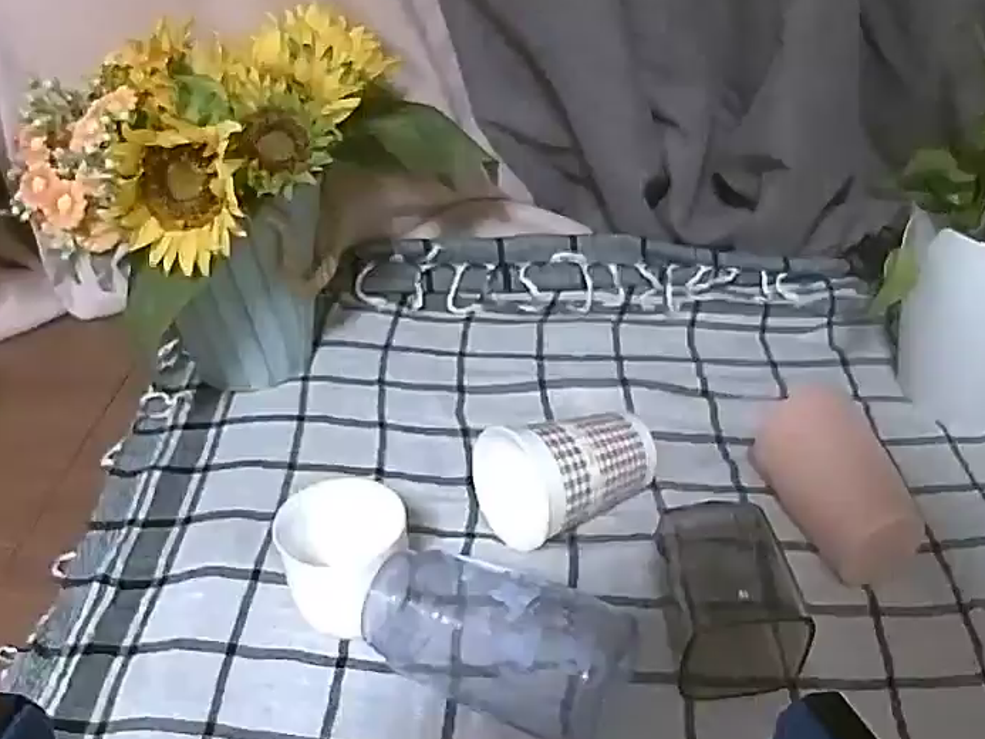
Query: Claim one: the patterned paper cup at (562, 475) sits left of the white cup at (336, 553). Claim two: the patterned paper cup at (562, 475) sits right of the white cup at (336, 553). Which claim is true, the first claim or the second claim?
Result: The second claim
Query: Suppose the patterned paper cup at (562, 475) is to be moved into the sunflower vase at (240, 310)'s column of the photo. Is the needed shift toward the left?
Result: Yes
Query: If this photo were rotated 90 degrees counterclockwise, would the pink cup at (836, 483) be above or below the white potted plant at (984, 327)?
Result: Below
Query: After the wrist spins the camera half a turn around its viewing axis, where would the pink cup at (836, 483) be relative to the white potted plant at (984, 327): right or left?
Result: Right
